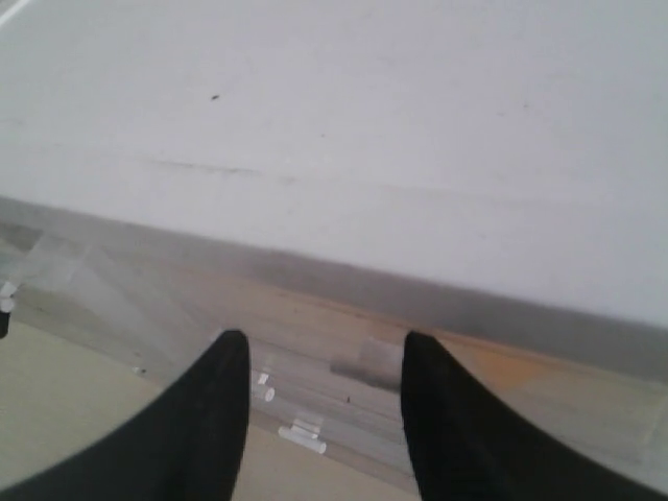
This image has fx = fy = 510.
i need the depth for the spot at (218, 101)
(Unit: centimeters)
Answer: Looking through the camera, the spot at (218, 101) is about 14.9 cm away.
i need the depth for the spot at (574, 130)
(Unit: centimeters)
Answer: Looking through the camera, the spot at (574, 130) is about 9.5 cm away.
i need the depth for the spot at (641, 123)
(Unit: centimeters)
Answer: Looking through the camera, the spot at (641, 123) is about 9.1 cm away.
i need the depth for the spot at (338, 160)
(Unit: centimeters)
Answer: Looking through the camera, the spot at (338, 160) is about 11.2 cm away.
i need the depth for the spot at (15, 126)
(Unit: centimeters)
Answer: Looking through the camera, the spot at (15, 126) is about 18.3 cm away.
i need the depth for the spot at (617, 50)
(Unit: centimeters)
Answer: Looking through the camera, the spot at (617, 50) is about 10.6 cm away.
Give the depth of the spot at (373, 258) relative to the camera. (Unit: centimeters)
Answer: The spot at (373, 258) sits 9.2 cm from the camera.
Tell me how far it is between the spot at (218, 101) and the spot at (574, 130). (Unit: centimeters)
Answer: The straight-line distance between the spot at (218, 101) and the spot at (574, 130) is 9.6 cm.
